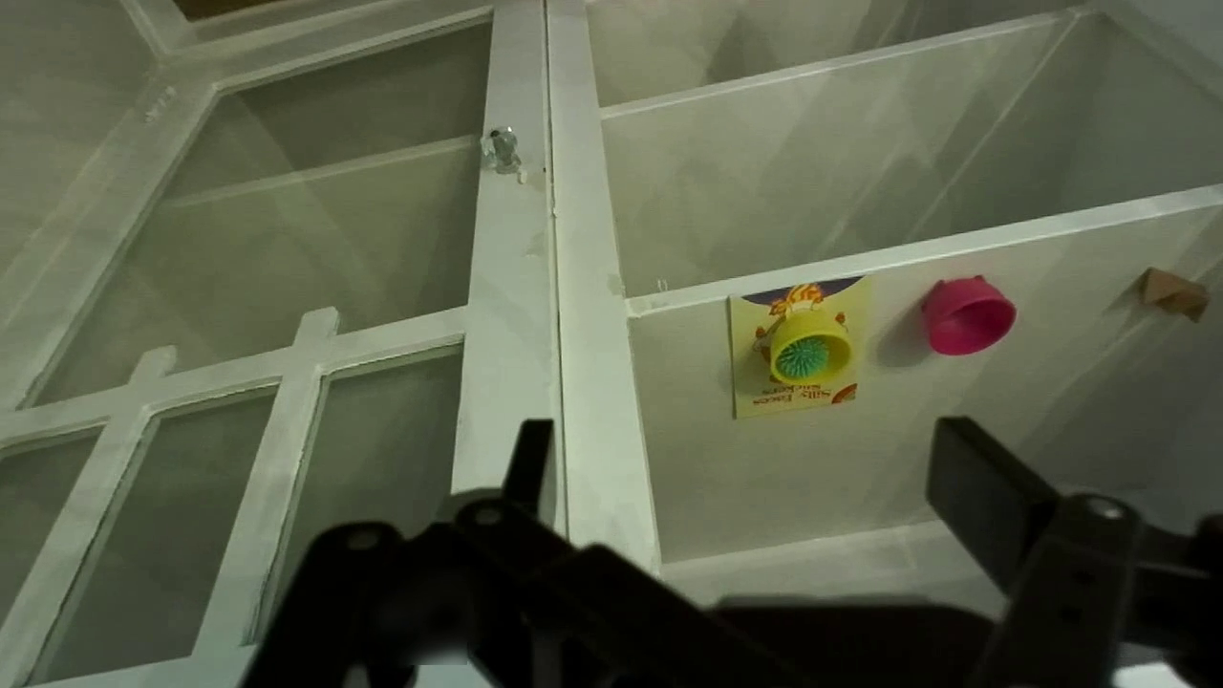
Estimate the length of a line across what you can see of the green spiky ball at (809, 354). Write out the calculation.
Physical span ≈ 3.9 cm
Opposite edges: (777, 371), (827, 346)
Span in the image = sqrt((827 - 777)^2 + (371 - 346)^2) = 56 px
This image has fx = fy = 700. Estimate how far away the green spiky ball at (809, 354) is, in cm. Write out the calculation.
Depth = focal length * physical span / span in the image = 700 * 3.9 / 56 = 48.8 cm
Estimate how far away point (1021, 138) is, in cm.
75.4
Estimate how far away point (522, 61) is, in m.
0.717
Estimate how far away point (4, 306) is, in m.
0.636
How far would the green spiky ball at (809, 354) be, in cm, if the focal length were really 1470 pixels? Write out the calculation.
Depth = focal length * physical span / span in the image = 1470 * 3.9 / 56 = 102.4 cm
